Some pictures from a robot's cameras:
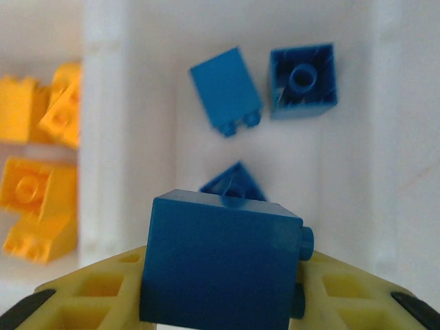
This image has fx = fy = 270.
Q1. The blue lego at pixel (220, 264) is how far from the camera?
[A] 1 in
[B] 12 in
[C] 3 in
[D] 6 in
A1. [C] 3 in

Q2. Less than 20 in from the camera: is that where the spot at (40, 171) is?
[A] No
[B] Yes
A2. [B] Yes

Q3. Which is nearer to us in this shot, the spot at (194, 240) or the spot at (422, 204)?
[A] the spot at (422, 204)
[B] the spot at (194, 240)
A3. [B] the spot at (194, 240)

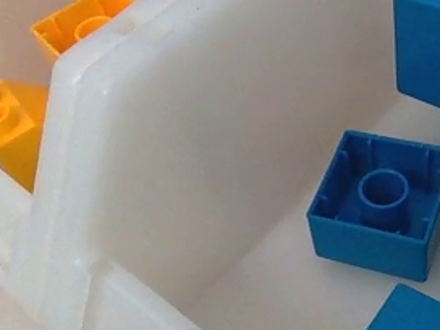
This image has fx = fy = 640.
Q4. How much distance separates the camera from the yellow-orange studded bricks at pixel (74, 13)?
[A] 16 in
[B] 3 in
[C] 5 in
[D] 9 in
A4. [D] 9 in

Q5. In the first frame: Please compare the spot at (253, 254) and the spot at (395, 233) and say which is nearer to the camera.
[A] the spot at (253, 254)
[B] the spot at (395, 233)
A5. [A] the spot at (253, 254)

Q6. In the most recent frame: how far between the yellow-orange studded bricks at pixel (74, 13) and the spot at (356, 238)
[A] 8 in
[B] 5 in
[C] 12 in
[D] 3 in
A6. [B] 5 in

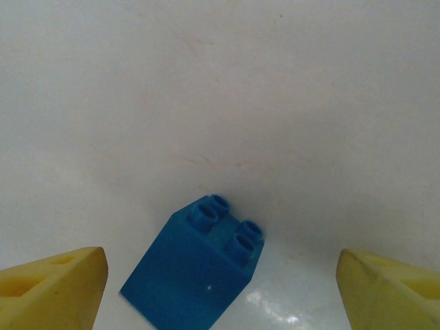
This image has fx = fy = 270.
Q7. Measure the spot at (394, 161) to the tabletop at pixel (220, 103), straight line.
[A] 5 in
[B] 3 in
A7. [B] 3 in

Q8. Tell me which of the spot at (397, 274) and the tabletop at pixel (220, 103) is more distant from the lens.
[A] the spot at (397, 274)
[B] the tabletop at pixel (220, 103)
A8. [B] the tabletop at pixel (220, 103)

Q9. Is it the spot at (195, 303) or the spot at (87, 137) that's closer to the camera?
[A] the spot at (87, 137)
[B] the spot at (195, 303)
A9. [B] the spot at (195, 303)

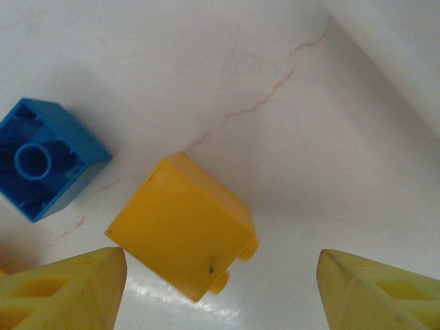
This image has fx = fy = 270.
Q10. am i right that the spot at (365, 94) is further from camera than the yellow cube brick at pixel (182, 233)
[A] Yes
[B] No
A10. [A] Yes

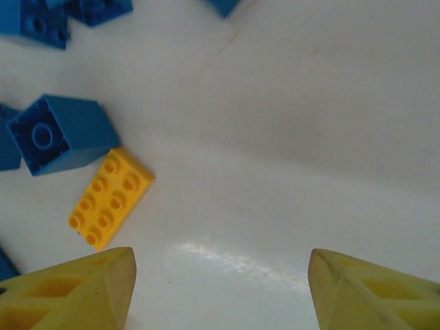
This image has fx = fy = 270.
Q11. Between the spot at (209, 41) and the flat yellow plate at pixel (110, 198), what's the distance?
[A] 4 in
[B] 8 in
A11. [A] 4 in

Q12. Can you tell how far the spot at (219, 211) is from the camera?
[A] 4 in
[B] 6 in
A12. [B] 6 in

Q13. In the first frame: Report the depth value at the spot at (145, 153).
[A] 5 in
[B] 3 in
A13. [A] 5 in

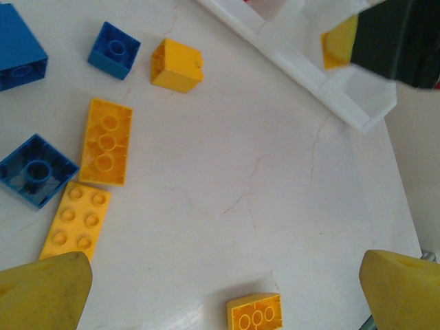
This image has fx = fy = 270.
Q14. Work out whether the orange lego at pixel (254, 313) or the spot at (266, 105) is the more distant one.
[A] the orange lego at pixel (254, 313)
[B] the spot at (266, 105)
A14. [B] the spot at (266, 105)

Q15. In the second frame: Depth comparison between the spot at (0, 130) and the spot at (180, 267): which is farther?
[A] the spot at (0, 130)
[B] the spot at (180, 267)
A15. [A] the spot at (0, 130)

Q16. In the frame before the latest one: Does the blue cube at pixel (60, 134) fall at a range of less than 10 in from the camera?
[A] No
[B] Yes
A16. [B] Yes

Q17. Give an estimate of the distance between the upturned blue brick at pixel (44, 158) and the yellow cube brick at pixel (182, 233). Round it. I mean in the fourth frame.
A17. 2 in

